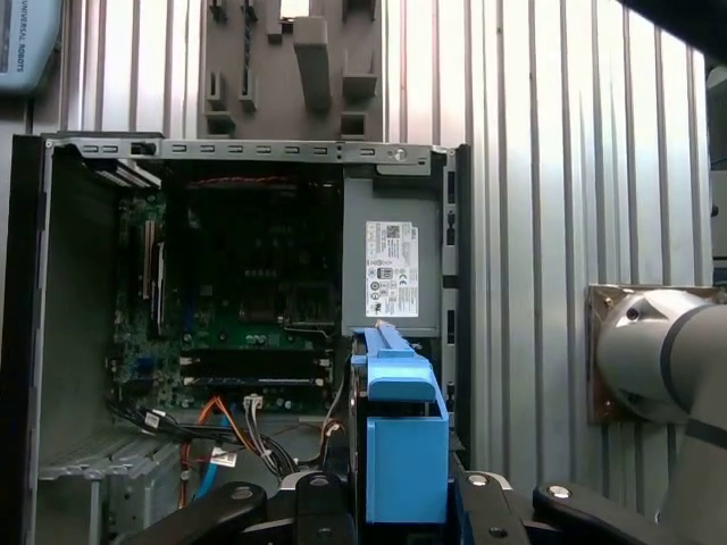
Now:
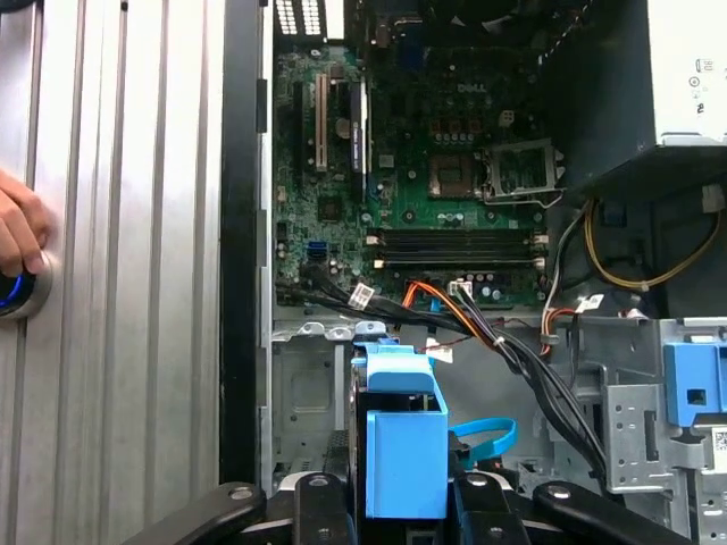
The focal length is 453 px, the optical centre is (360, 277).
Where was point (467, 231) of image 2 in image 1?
[269, 350]
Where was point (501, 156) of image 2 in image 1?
[298, 289]
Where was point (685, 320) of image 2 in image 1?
hidden
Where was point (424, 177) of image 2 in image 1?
[236, 305]
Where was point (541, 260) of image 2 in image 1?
[319, 381]
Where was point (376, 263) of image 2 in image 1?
[185, 381]
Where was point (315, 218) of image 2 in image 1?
[145, 337]
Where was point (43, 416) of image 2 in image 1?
out of view
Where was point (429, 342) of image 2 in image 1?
[215, 451]
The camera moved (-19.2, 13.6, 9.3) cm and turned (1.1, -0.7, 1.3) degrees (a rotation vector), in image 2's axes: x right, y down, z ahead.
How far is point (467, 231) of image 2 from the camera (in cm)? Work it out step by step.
Match in image 1: (269, 350)
Lens distortion: small
Without the rotation = (269, 350) rotated by (-1.1, 0.7, -1.3) degrees = (276, 361)
Shift in x = 276 - 467 = -191 px
Pixels from centre = 276 - 360 = -84 px
Depth = (focal length · move right - pixels from centre · move ahead) / shift = (453 · (-19.2) - (-84) · 9.3) / (-191) = (-8697.6 - (-781.2)) / (-191) = -7916.4 / (-191) = 41.4 cm
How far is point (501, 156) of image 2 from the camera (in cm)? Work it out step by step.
Match in image 1: (298, 289)
Lens distortion: small
Without the rotation = (298, 289) rotated by (-1.1, 0.7, -1.3) degrees = (304, 299)
Shift in x = 304 - 501 = -197 px
Pixels from centre = 304 - 360 = -56 px
Depth = (focal length · move right - pixels from centre · move ahead) / shift = (453 · (-19.2) - (-56) · 9.3) / (-197) = (-8697.6 - (-520.8)) / (-197) = -8176.8 / (-197) = 41.5 cm
